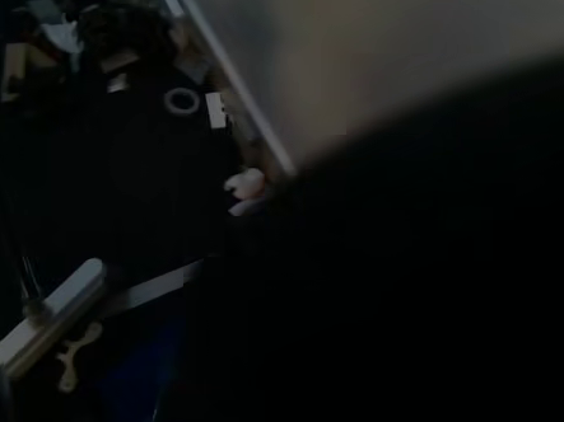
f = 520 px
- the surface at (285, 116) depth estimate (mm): 681
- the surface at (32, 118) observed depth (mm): 802
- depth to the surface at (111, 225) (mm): 746
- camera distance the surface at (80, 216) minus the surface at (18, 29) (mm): -137
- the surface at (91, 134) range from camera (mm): 810
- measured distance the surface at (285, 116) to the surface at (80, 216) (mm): 337
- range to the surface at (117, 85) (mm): 858
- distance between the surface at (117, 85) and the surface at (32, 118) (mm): 148
